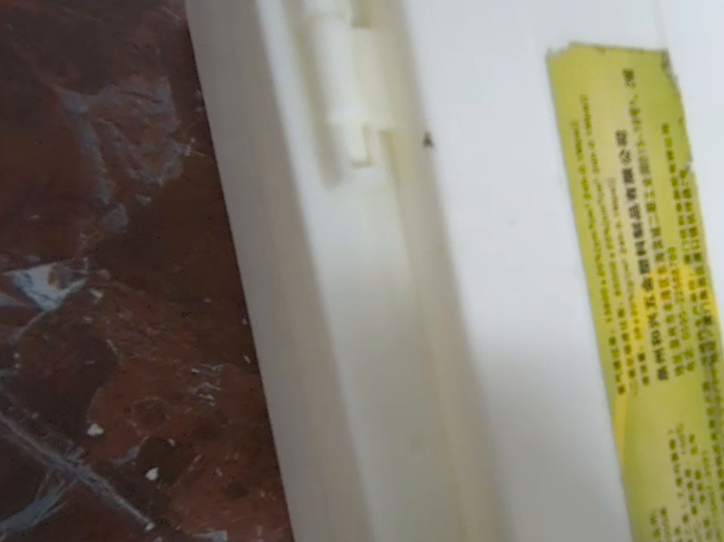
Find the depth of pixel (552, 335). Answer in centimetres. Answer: About 8.2 centimetres.
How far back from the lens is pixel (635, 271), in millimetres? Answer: About 88 millimetres.
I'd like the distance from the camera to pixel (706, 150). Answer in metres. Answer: About 0.098 metres.
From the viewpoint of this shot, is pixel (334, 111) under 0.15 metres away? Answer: Yes.
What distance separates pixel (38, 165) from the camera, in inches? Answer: About 6.3 inches.
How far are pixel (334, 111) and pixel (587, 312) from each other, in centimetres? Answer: About 4.6 centimetres.
